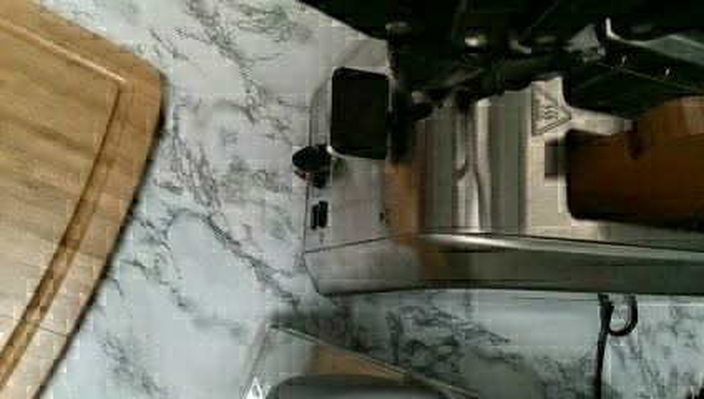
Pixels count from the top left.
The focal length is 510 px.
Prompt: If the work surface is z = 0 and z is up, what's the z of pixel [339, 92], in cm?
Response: It's 15.4 cm up.

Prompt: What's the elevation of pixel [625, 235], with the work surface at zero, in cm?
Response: Its height is 18.5 cm.

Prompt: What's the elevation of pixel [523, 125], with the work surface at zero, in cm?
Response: Its height is 18.5 cm.

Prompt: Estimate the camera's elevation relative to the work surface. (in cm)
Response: The camera is at 34.9 cm.

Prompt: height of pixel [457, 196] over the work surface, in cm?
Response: Its height is 17.4 cm.

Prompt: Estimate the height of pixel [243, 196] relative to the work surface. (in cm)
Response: It's 0.0 cm up.

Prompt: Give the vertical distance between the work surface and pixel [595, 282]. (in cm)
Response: It's 17.8 cm up.

